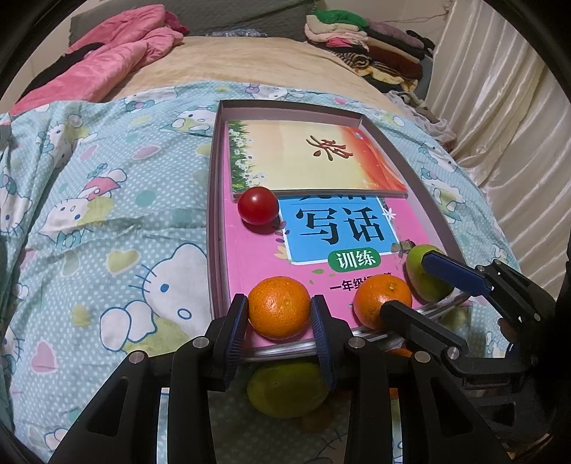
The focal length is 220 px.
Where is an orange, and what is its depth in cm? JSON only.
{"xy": [278, 308], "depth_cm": 11.4}
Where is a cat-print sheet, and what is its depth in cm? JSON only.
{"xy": [104, 186], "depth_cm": 16.2}
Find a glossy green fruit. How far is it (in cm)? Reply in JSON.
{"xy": [429, 287], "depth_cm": 14.6}
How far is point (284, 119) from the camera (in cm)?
26.9
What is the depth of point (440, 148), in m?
0.37
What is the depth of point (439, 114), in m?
1.14
